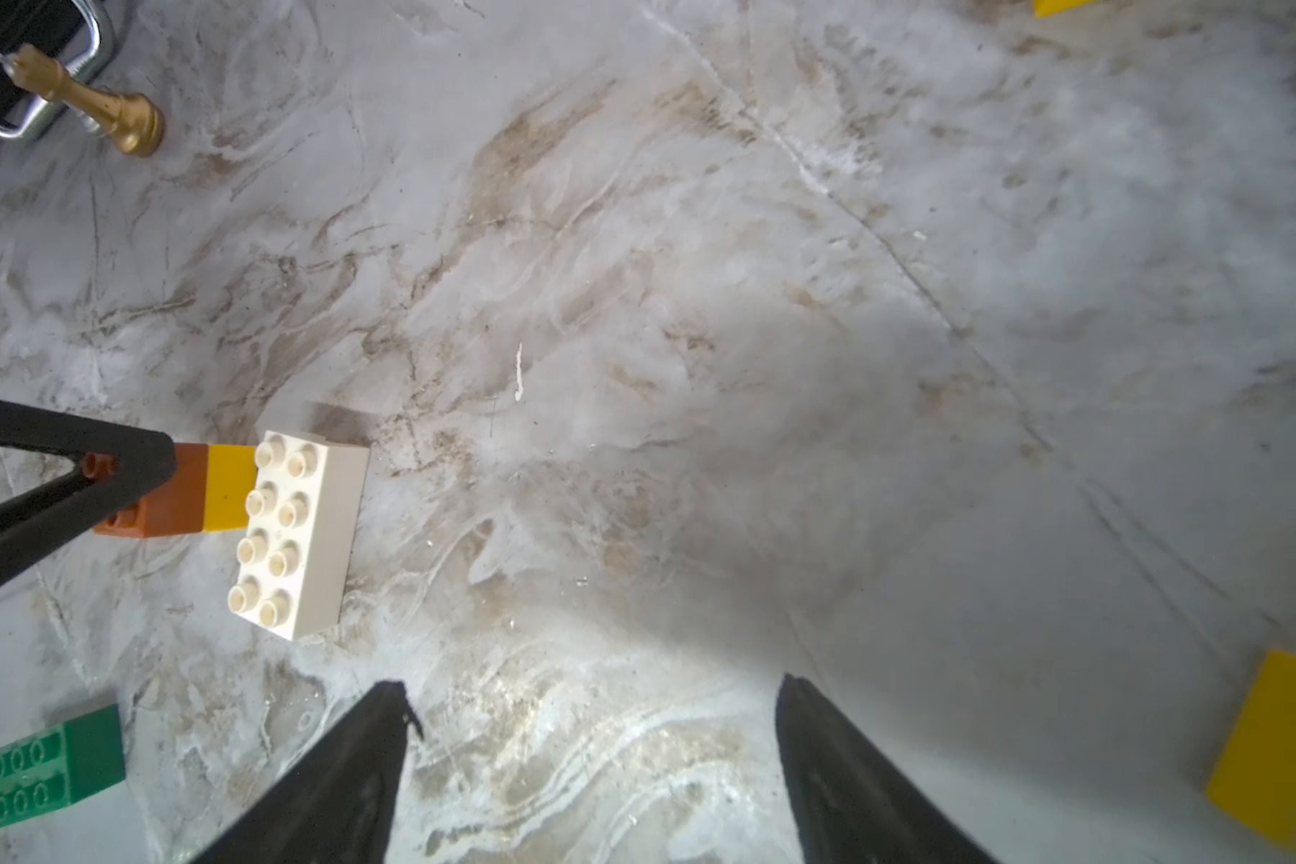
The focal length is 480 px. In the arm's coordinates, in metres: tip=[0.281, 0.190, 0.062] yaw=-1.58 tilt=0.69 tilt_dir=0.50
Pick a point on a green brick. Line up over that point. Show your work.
Green brick: pixel (65, 763)
Where the gripper would land: (660, 638)
Gap right in the picture ≈ -0.253 m
Gap up in the picture ≈ -0.068 m
Picture right, in the arm's axes = (cos(yaw), sin(yaw)) = (cos(-1.58), sin(-1.58)) = (-0.009, -1.000)
Picture up, in the arm's axes = (-sin(yaw), cos(yaw)) = (1.000, -0.009)
Move = gap right × picture right + gap up × picture up = -0.253 × (-0.009, -1.000) + (-0.068) × (1.000, -0.009) = (-0.066, 0.254) m
New position = tip + move = (0.281, 0.190) + (-0.066, 0.254) = (0.215, 0.444) m
Distance to move = √((-0.066)² + 0.254²) = 0.262 m
Lined up to begin with (within 0.02 m)? 0.262 ≥ 0.02, so no
